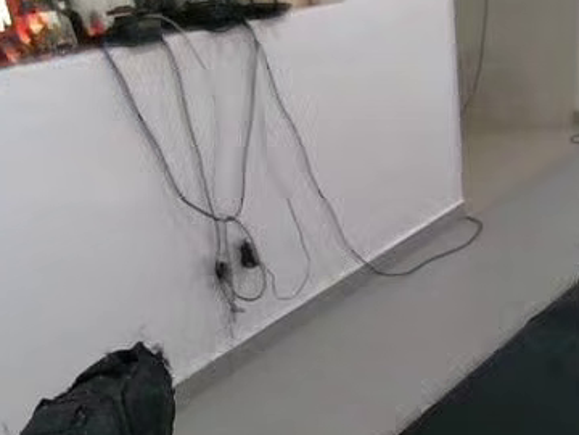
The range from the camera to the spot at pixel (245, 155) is 156.2 cm.
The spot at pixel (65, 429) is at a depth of 7.5 cm.
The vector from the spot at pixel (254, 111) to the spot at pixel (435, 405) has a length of 127.0 cm.
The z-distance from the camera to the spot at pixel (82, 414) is 7.8 cm.
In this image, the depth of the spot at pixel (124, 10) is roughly 140.7 cm.
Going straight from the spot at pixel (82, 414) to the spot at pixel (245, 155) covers 149.5 cm.
